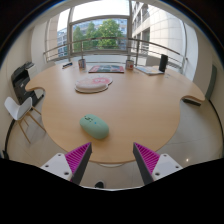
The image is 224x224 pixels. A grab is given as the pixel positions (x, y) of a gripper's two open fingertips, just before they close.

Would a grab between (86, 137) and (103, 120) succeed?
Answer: Yes

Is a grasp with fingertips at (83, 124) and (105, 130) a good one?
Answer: No

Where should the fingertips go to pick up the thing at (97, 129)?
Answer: [[92, 141], [105, 120]]

